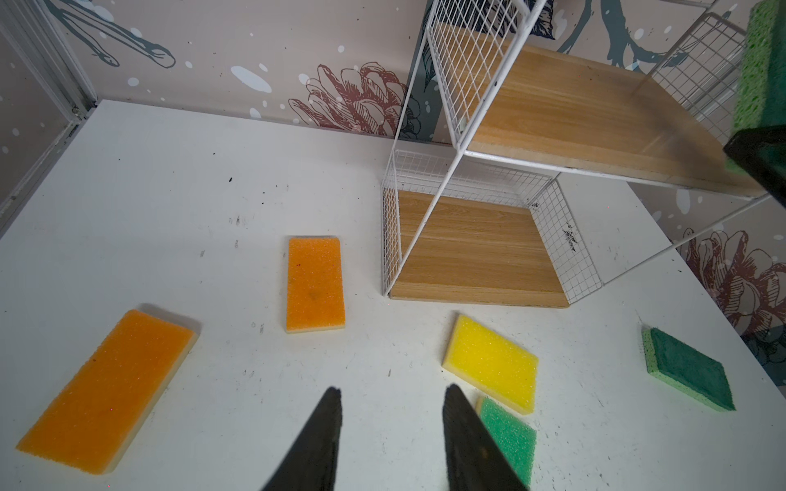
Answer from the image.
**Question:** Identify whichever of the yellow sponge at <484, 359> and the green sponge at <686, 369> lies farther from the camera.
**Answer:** green sponge

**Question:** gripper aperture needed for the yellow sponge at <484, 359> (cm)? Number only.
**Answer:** 7.3

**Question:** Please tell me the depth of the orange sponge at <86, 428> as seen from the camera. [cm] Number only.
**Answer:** 23.3

